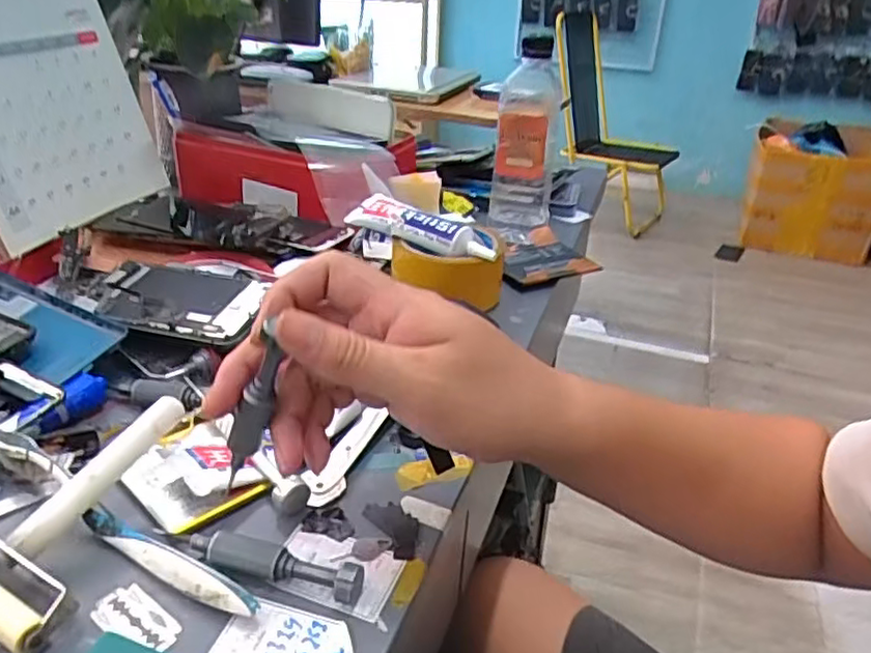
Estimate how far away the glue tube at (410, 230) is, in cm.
56.2
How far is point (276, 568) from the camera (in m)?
0.304
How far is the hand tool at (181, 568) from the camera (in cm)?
31.0
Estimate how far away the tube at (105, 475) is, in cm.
33.0
